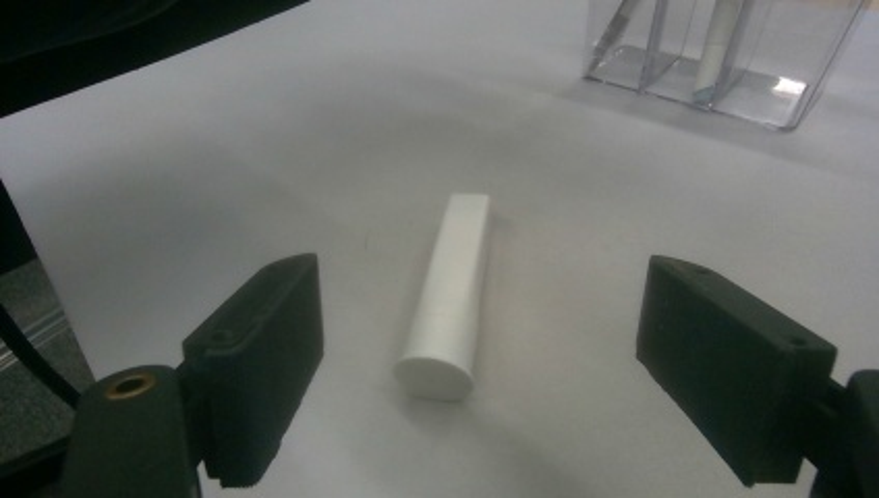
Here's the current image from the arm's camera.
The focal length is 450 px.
- distant one of the organizer at pixel column 728, row 63, the tube at pixel column 450, row 301: organizer
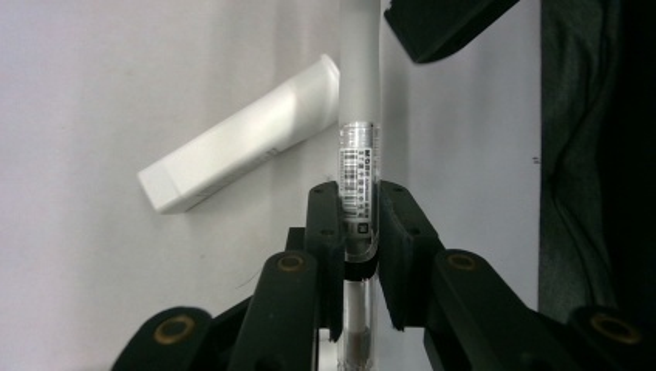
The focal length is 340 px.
- distant one of the pen at pixel column 359, row 93, the cap at pixel column 161, row 189: cap
